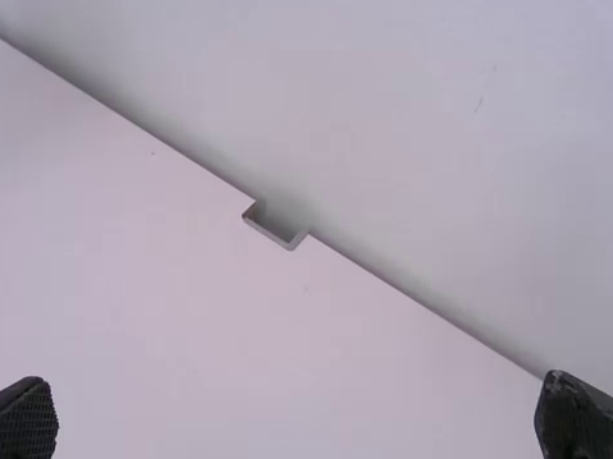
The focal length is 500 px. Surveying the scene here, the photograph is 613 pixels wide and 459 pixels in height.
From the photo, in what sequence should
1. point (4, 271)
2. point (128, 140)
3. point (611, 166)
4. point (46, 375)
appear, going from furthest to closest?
point (128, 140) > point (4, 271) > point (46, 375) > point (611, 166)

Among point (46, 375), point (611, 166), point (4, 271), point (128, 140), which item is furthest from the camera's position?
point (128, 140)

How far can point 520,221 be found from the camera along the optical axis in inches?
15.96

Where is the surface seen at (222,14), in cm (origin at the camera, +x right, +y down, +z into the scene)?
(-7.5, -19.1, 43.8)

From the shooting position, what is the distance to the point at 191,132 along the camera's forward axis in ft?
1.813

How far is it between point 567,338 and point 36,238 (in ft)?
1.576

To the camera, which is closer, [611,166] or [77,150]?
[611,166]

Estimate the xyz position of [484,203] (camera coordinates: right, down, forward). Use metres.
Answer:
(0.145, -0.021, 0.413)

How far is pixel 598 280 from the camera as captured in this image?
40.0cm

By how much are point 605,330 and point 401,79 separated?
26.8 cm

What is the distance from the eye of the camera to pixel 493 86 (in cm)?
35.3

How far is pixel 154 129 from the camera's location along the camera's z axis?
58.4cm

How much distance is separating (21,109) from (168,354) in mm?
336

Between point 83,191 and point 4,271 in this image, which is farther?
point 83,191

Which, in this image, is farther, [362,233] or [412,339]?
[362,233]

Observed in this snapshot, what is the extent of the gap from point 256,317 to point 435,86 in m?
0.241

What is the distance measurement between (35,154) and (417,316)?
41.6 centimetres

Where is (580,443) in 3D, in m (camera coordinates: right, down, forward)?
(0.044, 0.035, 0.082)

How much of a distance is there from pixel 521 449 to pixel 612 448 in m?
0.400

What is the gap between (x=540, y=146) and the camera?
0.361 meters

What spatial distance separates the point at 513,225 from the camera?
1.349 ft

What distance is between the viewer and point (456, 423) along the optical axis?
0.423m

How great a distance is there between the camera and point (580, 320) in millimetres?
431
